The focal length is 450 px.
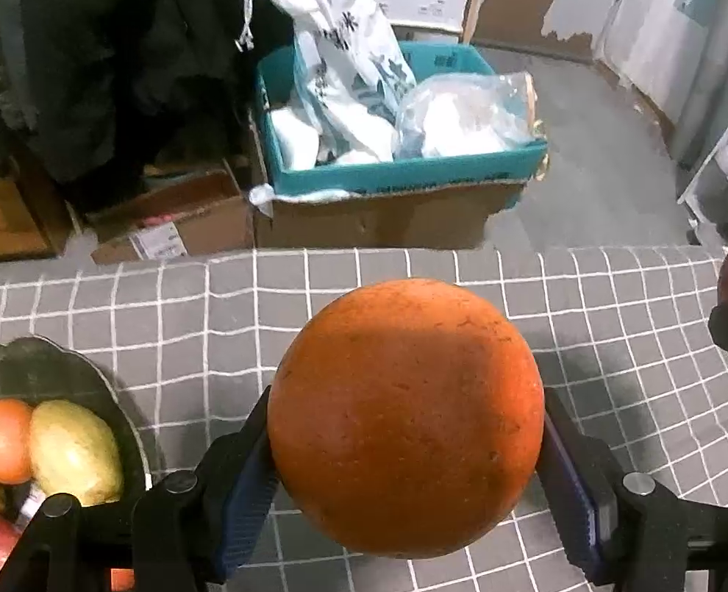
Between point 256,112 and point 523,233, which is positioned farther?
point 523,233

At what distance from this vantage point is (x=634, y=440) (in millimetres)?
318

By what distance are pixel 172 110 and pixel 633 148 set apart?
4.453ft

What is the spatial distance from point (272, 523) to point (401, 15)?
0.705 meters

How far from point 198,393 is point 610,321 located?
35.4 cm

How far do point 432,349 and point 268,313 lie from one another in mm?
257

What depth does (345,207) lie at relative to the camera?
516 millimetres

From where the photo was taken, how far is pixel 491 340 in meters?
0.086

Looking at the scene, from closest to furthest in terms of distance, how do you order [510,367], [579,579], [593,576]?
1. [593,576]
2. [510,367]
3. [579,579]

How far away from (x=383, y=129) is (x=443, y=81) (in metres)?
0.096

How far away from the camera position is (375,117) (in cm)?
52.8

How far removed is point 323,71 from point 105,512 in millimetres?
512

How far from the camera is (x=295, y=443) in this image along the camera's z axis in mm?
84

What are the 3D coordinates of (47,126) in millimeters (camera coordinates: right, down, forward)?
(-373, -187, 400)

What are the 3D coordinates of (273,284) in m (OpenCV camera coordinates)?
(-0.069, -0.009, 0.339)

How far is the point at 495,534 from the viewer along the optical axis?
27.2 centimetres

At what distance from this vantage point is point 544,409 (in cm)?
9.5

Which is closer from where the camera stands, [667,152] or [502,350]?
[502,350]

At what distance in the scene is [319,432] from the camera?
3.19 inches

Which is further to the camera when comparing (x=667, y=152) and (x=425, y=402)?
(x=667, y=152)

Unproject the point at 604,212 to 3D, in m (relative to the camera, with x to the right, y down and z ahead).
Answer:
(0.611, -0.212, 1.023)

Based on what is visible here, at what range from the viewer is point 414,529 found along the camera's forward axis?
7.8 centimetres

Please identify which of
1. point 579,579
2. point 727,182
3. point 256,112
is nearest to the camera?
point 579,579
